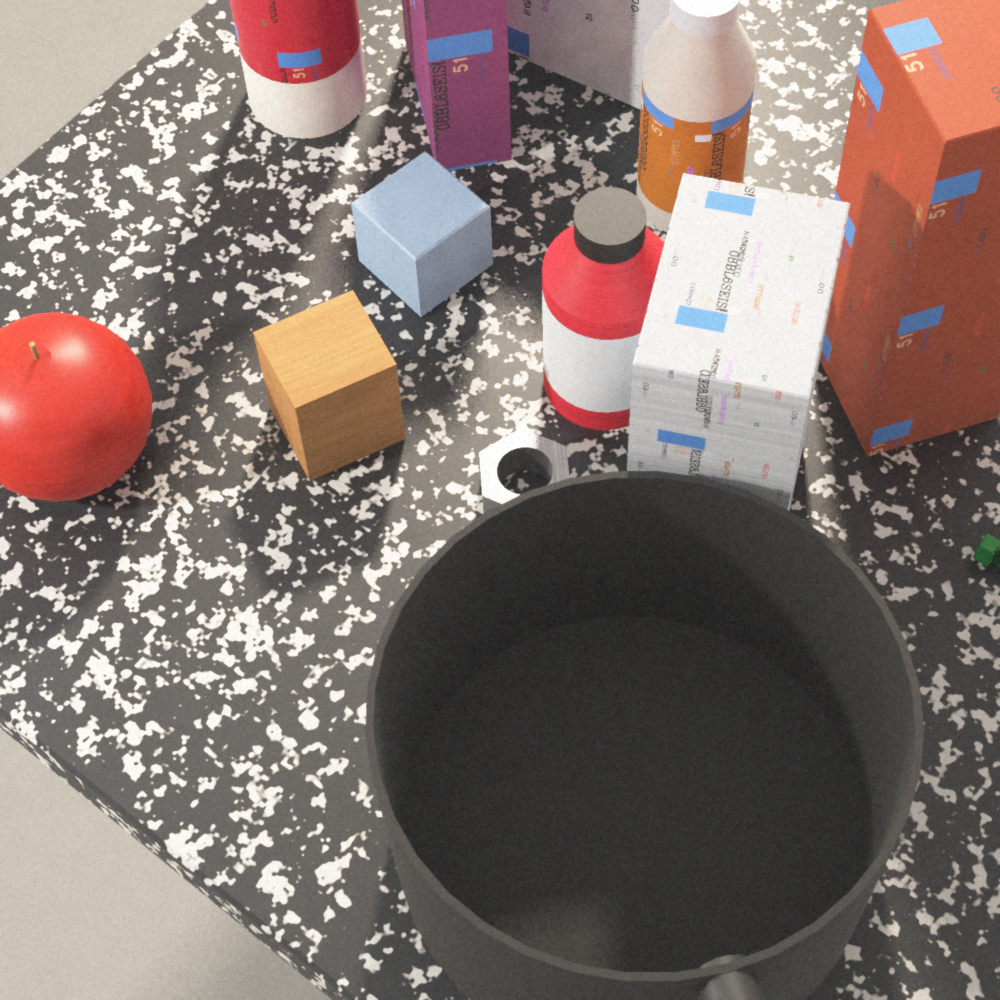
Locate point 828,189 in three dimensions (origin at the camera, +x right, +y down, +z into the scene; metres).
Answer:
(0.160, -0.151, 1.000)

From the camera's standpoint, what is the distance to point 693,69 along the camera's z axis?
897 mm

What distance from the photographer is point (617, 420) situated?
0.93 m

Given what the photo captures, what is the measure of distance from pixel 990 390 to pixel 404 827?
0.32 metres

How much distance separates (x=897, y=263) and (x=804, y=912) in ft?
0.85

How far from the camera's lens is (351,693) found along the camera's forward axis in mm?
870

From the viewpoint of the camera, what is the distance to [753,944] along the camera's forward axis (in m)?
0.81

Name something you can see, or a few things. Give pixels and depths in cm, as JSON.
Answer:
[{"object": "pot", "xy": [641, 744], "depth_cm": 85.1}, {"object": "box", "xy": [735, 335], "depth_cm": 74.7}]

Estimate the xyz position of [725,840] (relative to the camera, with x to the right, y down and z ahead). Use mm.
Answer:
(91, 137, 829)

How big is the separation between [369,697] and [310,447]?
0.19 meters

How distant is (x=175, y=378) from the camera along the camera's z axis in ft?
3.13

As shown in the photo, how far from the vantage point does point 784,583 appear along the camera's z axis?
0.81 meters

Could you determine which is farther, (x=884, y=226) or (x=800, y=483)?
(x=800, y=483)

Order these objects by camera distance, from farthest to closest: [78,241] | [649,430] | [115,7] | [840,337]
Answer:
[115,7] → [78,241] → [840,337] → [649,430]

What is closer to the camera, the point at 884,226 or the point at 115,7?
the point at 884,226

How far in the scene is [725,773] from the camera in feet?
2.77

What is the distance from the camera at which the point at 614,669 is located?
86.8cm

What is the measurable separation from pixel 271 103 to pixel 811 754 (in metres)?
0.42
